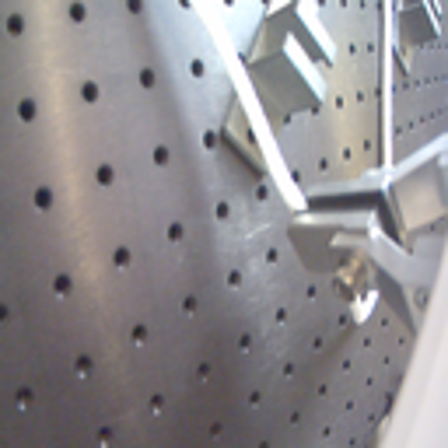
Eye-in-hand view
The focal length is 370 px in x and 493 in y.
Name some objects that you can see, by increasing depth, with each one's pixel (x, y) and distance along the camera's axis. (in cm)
1. silver metal bracket: [292, 36], 16.3 cm
2. silver metal bracket: [418, 22], 25.1 cm

